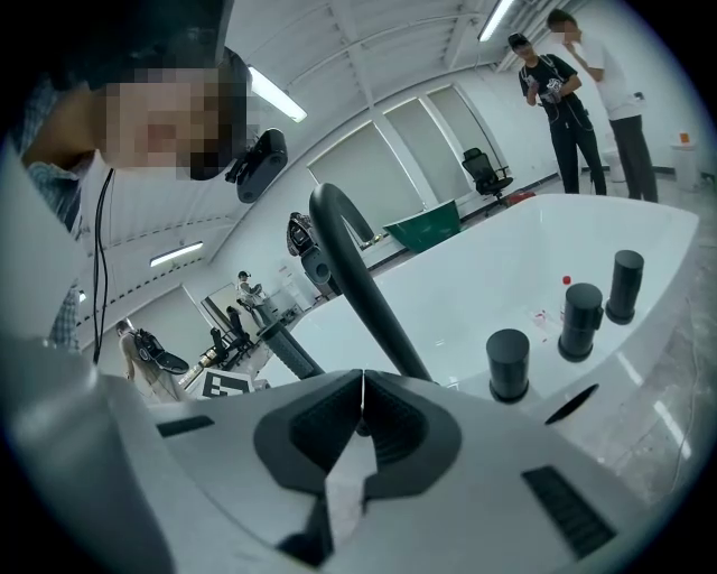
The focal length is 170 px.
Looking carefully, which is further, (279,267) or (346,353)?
(279,267)

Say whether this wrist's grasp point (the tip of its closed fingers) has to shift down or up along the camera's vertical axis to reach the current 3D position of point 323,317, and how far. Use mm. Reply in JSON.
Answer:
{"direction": "down", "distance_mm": 134}

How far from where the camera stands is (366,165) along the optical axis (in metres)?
2.756

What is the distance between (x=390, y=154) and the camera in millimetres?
2614

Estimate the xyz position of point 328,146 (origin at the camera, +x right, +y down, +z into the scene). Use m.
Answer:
(-0.633, -2.622, 2.607)

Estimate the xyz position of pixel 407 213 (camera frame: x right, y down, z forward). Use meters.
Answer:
(0.850, -1.377, 3.012)

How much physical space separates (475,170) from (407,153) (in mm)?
1222

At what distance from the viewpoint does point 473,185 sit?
2507 millimetres

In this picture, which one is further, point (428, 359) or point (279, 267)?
point (279, 267)

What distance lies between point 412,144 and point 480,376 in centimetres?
348.4

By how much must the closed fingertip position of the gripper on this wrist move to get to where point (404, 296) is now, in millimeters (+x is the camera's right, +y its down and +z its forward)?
(220, 0, 726)

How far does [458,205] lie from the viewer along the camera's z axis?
264.3 centimetres

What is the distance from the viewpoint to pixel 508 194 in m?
2.305

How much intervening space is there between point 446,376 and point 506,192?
3.548m

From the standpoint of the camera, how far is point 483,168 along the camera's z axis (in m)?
2.118

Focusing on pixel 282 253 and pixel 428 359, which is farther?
pixel 282 253

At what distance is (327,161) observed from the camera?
9.185 feet

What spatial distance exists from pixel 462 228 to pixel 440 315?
7.515 ft

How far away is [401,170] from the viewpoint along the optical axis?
2712mm

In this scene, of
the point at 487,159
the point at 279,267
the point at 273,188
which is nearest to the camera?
the point at 487,159

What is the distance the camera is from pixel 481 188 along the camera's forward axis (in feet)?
7.223

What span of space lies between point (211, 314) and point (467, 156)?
6.374 meters

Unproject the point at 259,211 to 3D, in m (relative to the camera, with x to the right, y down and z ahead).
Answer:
(-2.285, -1.654, 3.224)

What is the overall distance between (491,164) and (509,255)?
3128 millimetres

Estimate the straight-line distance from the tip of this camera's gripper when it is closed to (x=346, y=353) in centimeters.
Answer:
87.7

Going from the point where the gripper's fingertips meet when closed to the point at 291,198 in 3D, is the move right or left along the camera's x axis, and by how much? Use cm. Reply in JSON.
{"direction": "left", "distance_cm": 143.2}

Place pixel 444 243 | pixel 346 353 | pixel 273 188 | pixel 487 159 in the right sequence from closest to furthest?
pixel 444 243 < pixel 346 353 < pixel 487 159 < pixel 273 188
